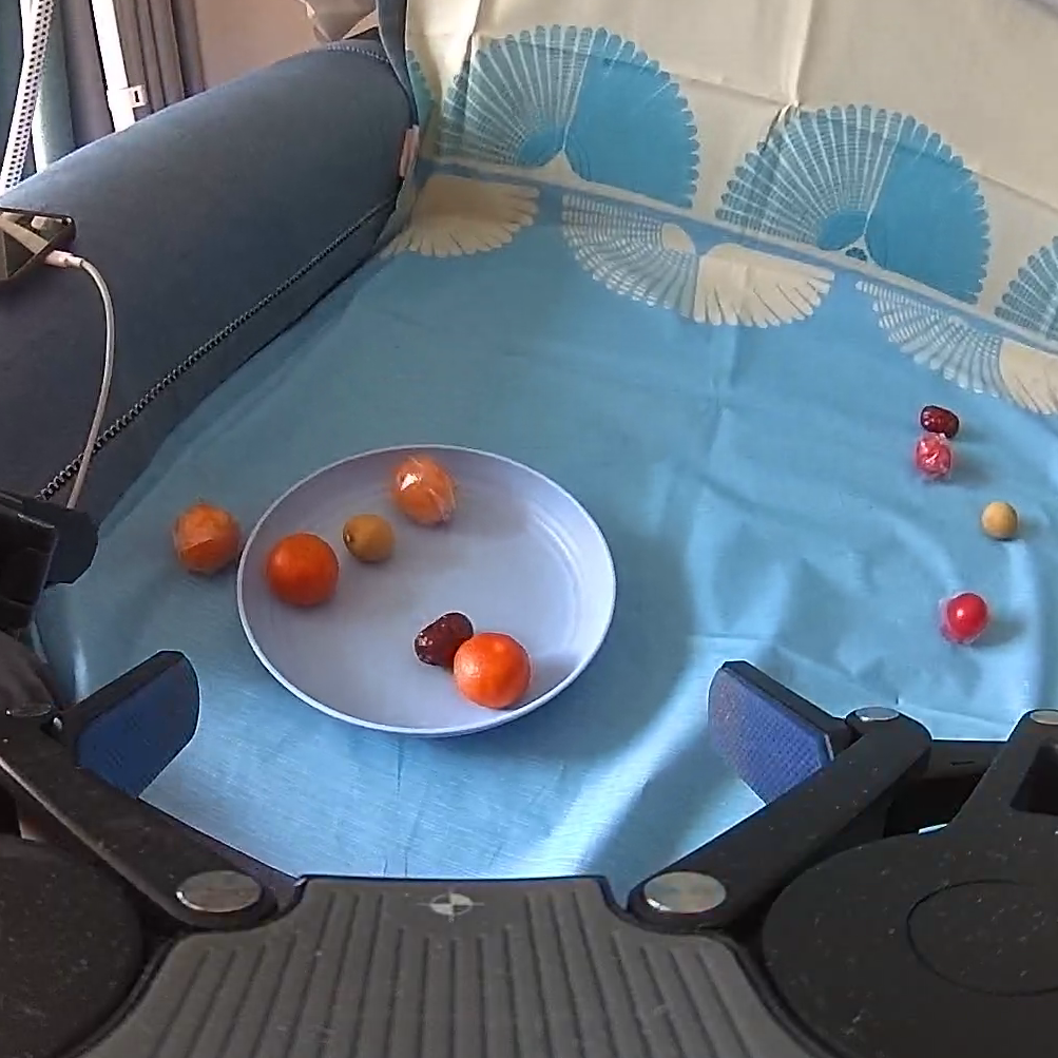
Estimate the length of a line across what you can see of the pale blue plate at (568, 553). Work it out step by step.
Physical span ≈ 19.6 cm
Edges: (235, 591), (615, 591)
Span in pixels = 615 - 235 = 380 px
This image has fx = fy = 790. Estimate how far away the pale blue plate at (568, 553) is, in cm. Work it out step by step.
Depth = focal length × physical span / span in pixels = 790 × 19.6 / 380 = 40.7 cm
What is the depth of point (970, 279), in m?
0.62
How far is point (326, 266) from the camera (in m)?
0.66
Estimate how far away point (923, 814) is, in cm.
7.8
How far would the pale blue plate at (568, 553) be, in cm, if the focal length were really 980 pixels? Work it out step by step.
Depth = focal length × physical span / span in pixels = 980 × 19.6 / 380 = 50.5 cm
